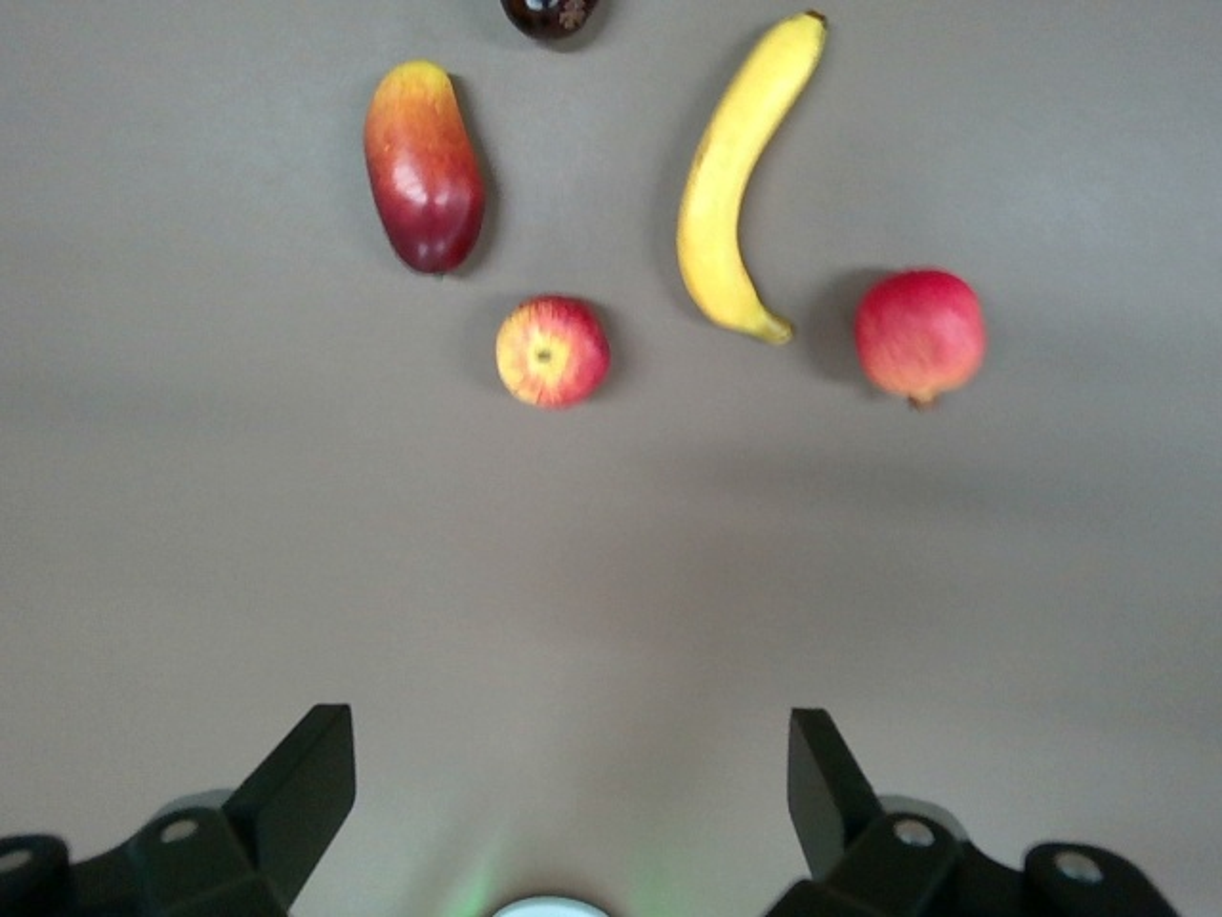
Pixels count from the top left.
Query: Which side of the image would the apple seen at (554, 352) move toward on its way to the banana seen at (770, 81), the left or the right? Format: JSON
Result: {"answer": "right"}
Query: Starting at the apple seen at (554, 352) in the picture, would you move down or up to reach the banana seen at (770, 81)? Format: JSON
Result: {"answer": "up"}
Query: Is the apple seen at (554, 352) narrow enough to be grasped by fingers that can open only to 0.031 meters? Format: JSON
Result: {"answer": false}
